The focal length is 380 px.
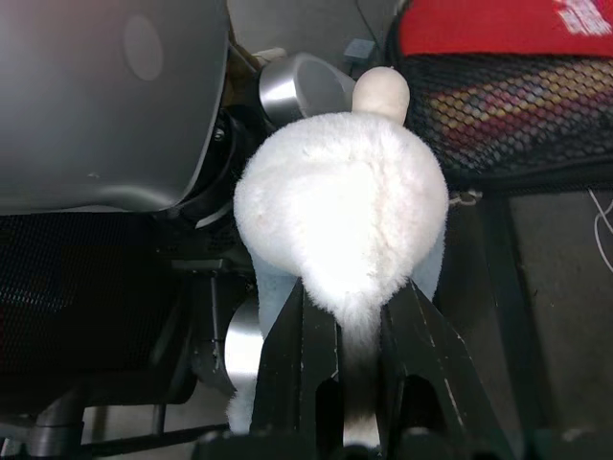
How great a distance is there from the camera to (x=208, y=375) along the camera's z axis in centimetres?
27.5

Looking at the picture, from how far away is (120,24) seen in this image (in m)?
0.114

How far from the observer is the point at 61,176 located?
121 mm

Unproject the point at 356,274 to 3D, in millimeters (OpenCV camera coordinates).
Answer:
(10, 8, 72)

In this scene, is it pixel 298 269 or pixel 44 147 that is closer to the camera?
pixel 298 269

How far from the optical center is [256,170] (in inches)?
3.44

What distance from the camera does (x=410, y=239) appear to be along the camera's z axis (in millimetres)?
76

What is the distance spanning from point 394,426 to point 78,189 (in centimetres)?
12.3

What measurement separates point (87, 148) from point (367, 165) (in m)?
0.091

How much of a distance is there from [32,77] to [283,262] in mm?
86

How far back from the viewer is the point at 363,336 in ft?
0.233

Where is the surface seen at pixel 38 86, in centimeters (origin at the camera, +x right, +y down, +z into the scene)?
(-7.2, -3.9, 10.2)

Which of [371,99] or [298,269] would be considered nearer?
[298,269]

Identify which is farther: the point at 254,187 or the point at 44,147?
the point at 44,147

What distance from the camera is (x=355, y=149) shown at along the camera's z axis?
8.1 cm

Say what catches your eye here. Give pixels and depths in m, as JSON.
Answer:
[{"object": "white plush toy", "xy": [339, 210], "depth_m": 0.076}]

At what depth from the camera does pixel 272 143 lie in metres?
0.089
